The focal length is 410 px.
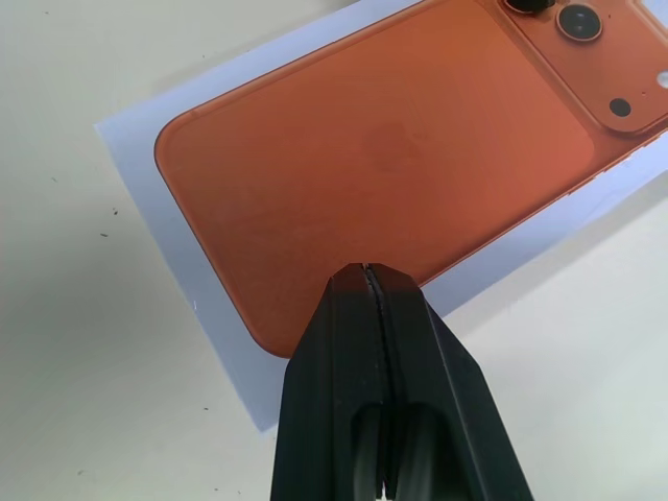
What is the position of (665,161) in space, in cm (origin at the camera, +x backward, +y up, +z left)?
(-12.5, 2.7, -10.3)

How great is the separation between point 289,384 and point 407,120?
0.09 metres

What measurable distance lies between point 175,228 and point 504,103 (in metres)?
0.10

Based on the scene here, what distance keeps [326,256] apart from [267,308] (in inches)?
0.77

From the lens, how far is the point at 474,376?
0.06 m

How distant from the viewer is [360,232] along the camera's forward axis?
0.355 feet

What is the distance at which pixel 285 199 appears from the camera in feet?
0.36

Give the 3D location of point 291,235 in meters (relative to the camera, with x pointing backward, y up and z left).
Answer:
(-0.109, 0.004, 0.010)

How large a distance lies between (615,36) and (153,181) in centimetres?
15.2

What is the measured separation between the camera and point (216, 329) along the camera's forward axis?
0.10 meters

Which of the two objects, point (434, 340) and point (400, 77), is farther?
point (400, 77)

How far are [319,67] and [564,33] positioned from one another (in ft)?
0.27

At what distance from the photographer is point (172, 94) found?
11.7cm

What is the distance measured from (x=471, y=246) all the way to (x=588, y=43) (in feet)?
0.28

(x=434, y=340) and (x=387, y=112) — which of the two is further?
(x=387, y=112)

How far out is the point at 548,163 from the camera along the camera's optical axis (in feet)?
0.39

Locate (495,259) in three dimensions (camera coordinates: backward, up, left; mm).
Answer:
(-109, -3, -44)

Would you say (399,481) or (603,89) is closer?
(399,481)

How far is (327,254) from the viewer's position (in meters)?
0.10

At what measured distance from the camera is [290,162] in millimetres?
112

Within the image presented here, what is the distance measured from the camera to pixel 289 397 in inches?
2.40
